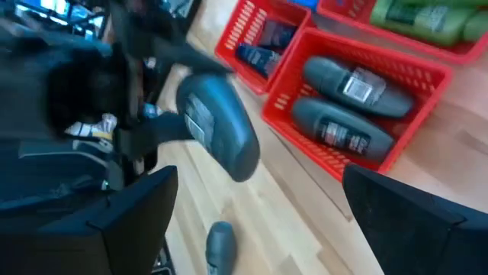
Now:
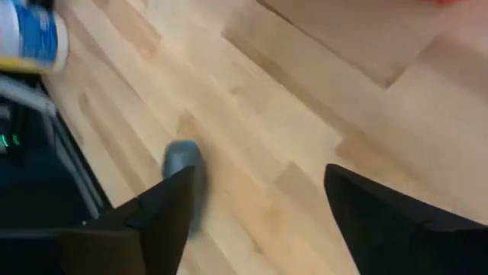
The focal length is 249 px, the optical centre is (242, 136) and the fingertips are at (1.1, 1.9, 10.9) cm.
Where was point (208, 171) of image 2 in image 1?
[238, 247]
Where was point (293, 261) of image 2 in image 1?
out of view
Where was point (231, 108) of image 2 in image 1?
[257, 206]
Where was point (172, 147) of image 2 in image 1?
[216, 227]
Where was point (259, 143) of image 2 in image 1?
[272, 236]
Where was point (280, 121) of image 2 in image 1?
[286, 223]
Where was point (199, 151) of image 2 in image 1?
[233, 232]
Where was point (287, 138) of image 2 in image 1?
[288, 237]
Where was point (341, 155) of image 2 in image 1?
[320, 259]
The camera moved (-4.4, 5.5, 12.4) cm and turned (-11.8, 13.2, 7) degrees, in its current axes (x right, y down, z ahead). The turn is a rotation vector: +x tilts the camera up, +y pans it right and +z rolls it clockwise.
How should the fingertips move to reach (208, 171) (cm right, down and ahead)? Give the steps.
In image 1: (238, 247)
Lens distortion: small
With the camera's turn undone = (238, 247) rotated by (11.8, -13.2, -7) degrees = (192, 195)
Disparity in y = 195 - 171 = 24 px
Pixels from centre = 195 - 136 = 59 px
Depth = (focal length * move down - pixels from centre * move ahead) / disparity = (249 * 5.5 - 59 * 12.4) / 24 = (1369.5 - 731.6) / 24 = 637.9 / 24 = 26.6 cm
Right of the camera = (x - centre x) * depth / focal length = (208 - 242) * 26.6 / 249 = -3.6 cm
Down from the camera = (y - centre y) * depth / focal length = (171 - 136) * 26.6 / 249 = 3.7 cm
Offset = (right, down, depth) - fingertips = (-3.6, 3.7, 26.6) - (1.1, 1.9, 10.9) = (-4.7, 1.8, 15.7) cm
Is that point where the fingertips would close? no
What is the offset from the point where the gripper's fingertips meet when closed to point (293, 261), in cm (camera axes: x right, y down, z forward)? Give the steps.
In image 1: out of view, so can't triangulate
Estimated depth ≈ 21.9 cm
Right of the camera = (x - centre x) * depth / focal length = (293 - 242) * 21.9 / 249 = 4.5 cm
Down from the camera = (y - centre y) * depth / focal length = (261 - 136) * 21.9 / 249 = 11.0 cm
Offset = (right, down, depth) - fingertips = (4.5, 11.0, 21.9) - (1.1, 1.9, 10.9) = (3.4, 9.1, 11.0) cm
Is that point where the fingertips would close? no
